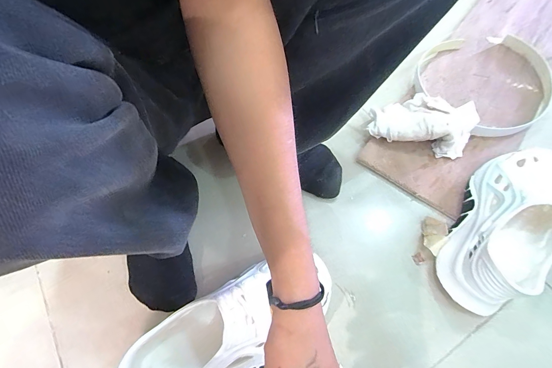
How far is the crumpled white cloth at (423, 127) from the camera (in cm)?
51.2
